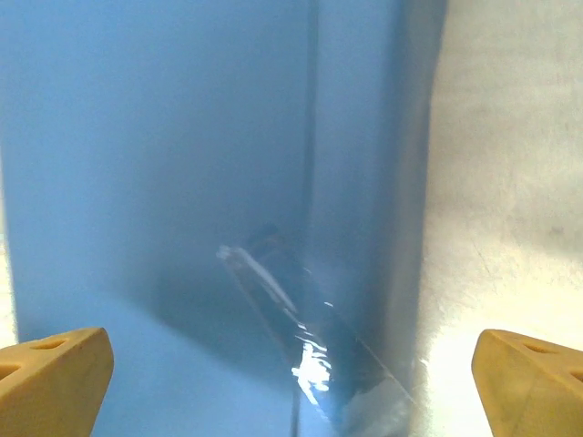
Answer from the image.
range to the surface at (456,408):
0.139 m
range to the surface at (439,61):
0.124 m
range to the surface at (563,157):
0.111 m
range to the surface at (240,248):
0.140 m
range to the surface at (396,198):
0.137 m
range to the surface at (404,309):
0.143 m
